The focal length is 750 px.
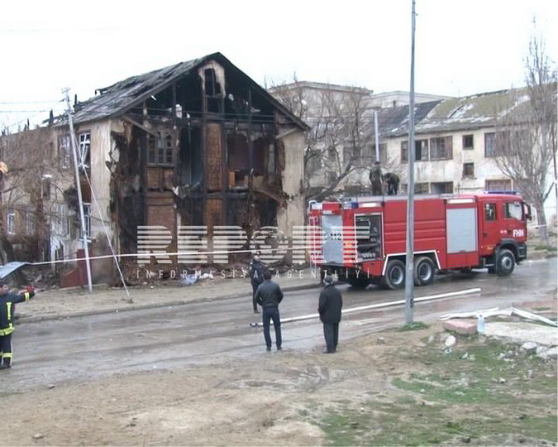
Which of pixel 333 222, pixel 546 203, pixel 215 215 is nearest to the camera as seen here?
pixel 333 222

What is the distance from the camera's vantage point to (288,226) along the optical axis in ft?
108

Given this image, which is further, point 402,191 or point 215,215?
point 402,191

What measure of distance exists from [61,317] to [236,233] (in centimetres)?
1100

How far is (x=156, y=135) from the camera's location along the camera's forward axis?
2900cm

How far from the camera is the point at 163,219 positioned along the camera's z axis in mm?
29281

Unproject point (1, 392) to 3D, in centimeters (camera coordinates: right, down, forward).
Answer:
(-434, 264, 1171)

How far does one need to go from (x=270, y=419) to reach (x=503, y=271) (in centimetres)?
1982

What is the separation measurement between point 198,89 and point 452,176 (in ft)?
75.0

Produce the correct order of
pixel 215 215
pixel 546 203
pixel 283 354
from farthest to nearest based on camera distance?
pixel 546 203, pixel 215 215, pixel 283 354

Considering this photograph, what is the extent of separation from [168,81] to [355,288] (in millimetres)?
10890

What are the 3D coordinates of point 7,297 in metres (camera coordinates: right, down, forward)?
(-5.12, 1.40, 14.16)

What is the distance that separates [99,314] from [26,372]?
869 cm

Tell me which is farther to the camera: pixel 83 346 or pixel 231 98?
pixel 231 98

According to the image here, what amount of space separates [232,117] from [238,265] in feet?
20.3

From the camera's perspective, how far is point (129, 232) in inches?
1120

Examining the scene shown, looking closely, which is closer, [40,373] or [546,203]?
[40,373]

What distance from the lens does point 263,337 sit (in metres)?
16.6

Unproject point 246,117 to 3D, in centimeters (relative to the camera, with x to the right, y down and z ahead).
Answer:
(-136, -445, 3169)

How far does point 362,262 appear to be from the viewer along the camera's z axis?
78.7 ft

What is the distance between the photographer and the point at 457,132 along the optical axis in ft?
157

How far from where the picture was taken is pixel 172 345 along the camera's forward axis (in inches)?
627

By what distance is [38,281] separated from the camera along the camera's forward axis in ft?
103
